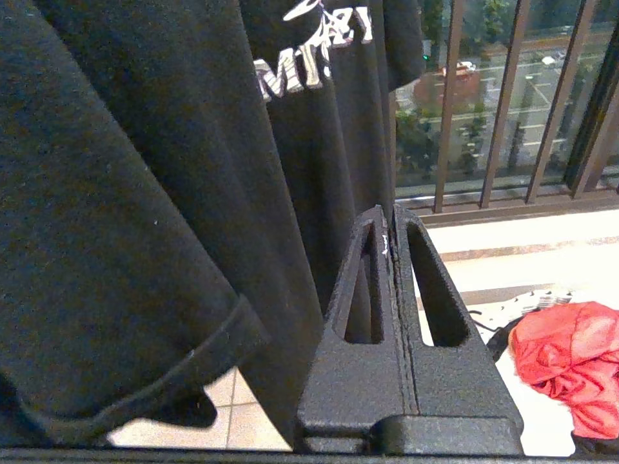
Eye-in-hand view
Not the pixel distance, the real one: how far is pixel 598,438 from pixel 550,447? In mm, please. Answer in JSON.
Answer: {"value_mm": 95}
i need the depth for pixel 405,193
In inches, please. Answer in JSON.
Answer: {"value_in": 45.3}
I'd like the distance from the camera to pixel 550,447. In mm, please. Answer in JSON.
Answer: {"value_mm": 657}
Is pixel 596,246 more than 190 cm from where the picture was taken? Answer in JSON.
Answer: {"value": false}
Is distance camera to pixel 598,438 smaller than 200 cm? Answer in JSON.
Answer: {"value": true}
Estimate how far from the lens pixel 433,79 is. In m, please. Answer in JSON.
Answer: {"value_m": 0.943}
